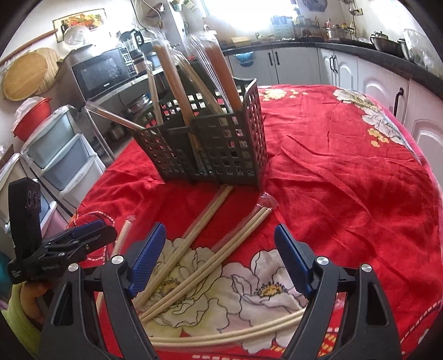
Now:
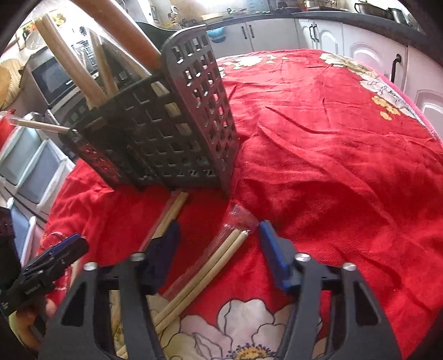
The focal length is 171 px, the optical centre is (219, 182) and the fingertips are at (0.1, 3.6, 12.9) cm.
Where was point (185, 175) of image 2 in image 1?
[233, 174]
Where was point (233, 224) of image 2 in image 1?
[262, 204]
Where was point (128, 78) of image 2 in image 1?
[202, 99]
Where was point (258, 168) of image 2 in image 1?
[279, 172]
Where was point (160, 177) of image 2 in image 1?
[214, 173]
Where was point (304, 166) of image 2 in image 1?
[308, 173]
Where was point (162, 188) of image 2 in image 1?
[212, 182]
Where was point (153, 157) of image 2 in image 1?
[215, 158]
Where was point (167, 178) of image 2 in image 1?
[219, 175]
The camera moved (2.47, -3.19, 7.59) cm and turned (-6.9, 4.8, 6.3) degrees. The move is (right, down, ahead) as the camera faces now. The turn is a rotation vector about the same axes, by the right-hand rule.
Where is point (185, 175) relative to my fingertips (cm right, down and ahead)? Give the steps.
In image 1: (233, 174)
Lens distortion: small
Without the rotation = (233, 174) rotated by (6.9, -4.8, -6.3) degrees = (217, 153)
Disparity in x = 217 − 185 = 32 px
Pixels from centre = 217 − 219 = -2 px
Depth = (focal length × move right − pixels from centre × move ahead) / disparity = (171 × 2.47 − (-2) × 7.59) / 32 = (422.37 − (-15.18)) / 32 = 437.55 / 32 = 13.7 cm
Right of the camera = (x − centre x) × depth / focal length = (185 − 219) × 13.7 / 171 = -2.7 cm
Down from the camera = (y − centre y) × depth / focal length = (175 − 182) × 13.7 / 171 = -0.6 cm
From the fingertips = (right, down, depth) − fingertips = (-2.7, -0.6, 13.7) − (0.1, 3.6, 12.9) = (-2.8, -4.2, 0.8) cm
Is that point where the fingertips would close? no
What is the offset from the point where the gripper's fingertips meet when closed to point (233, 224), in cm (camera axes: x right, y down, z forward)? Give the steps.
In image 1: (262, 204)
Lens distortion: small
Without the rotation = (262, 204) rotated by (6.9, -4.8, -6.3) degrees = (248, 179)
Disparity in y = 179 − 224 = -45 px
Pixels from centre = 179 − 182 = -3 px
Depth = (focal length × move down − pixels from centre × move ahead) / disparity = (171 × (-3.19) − (-3) × 7.59) / (-45) = (-545.49 − (-22.77)) / (-45) = -522.72 / (-45) = 11.6 cm
Right of the camera = (x − centre x) × depth / focal length = (233 − 219) × 11.6 / 171 = 0.9 cm
Down from the camera = (y − centre y) × depth / focal length = (224 − 182) × 11.6 / 171 = 2.8 cm
From the fingertips = (right, down, depth) − fingertips = (0.9, 2.8, 11.6) − (0.1, 3.6, 12.9) = (0.8, -0.8, -1.3) cm
Is that point where the fingertips would close? maybe
